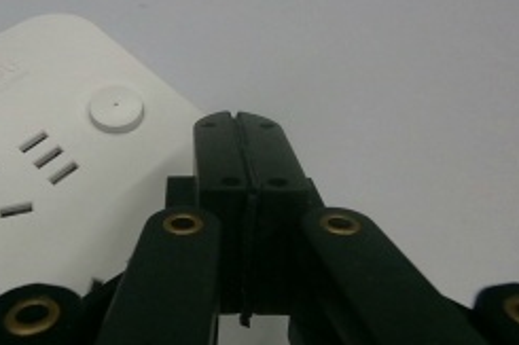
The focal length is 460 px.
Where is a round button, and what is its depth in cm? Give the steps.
Pixel: (115, 111)
Opposite edges: (90, 110), (142, 110)
Apparent size = 142 - 90 = 52 px
Actual size ≈ 1.4 cm
Depth = focal length * actual size / apparent size = 460 * 1.4 / 52 = 12.4 cm
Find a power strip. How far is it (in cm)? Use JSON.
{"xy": [7, 89], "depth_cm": 12.6}
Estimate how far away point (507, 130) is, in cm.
16.9
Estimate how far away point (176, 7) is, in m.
0.196
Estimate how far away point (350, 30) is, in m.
0.193
